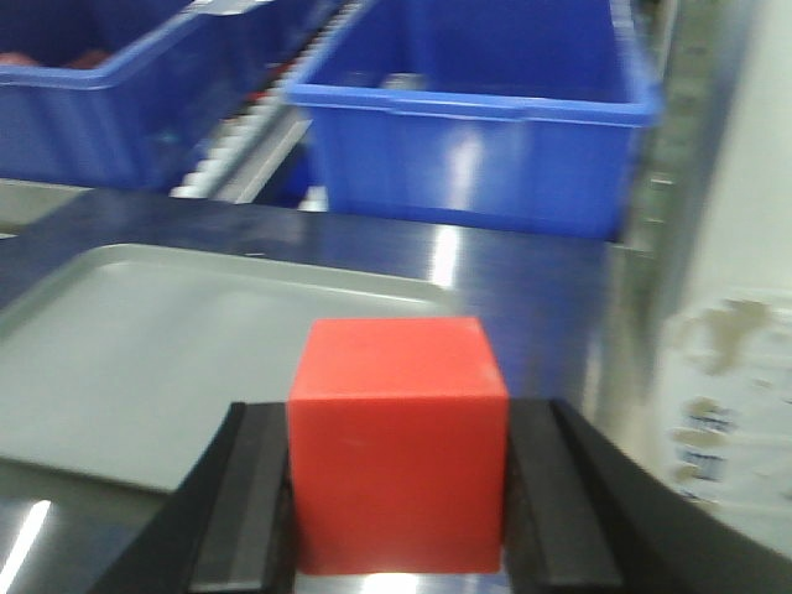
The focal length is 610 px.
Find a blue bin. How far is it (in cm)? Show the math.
Pixel: (510, 130)
Edge pixels: (313, 118), (655, 118)
Size in pixels = 655 - 313 = 342 px
Real size ≈ 31.2 cm
Distance = focal length × real size / size in pixels = 610 × 31.2 / 342 = 55.6 cm
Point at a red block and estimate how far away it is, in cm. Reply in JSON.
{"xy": [400, 401], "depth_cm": 9.3}
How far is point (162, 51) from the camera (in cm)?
75.1
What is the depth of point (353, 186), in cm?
64.9
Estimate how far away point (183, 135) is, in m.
0.830
